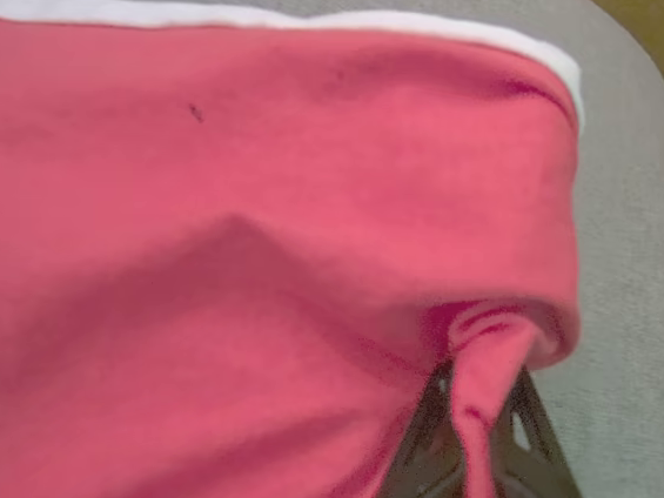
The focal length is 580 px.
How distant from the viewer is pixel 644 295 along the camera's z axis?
8.47 inches

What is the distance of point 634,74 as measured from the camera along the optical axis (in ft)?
1.004

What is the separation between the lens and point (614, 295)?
209 millimetres

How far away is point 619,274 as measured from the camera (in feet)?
0.711

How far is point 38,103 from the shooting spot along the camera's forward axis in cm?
18.6

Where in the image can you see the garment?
(108,309)

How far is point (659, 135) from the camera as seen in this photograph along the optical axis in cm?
28.1

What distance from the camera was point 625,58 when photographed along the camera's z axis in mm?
312

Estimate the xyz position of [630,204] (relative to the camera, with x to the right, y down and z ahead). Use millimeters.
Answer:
(131, -22, 241)

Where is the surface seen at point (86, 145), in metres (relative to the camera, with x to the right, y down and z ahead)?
(-0.064, -0.027, 0.179)

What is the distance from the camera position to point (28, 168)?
0.176 m
